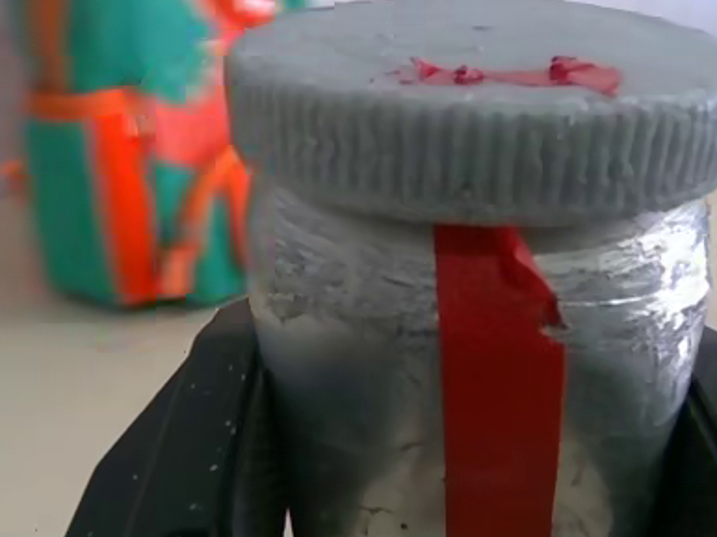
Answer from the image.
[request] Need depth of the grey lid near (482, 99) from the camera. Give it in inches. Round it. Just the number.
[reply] 2
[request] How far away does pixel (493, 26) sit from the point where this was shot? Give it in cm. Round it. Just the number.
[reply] 7
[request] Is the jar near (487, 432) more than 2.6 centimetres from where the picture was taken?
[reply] Yes
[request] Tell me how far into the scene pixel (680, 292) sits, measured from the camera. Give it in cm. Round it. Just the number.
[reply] 6
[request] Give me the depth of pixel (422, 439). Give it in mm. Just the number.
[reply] 63
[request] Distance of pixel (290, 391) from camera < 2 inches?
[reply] No
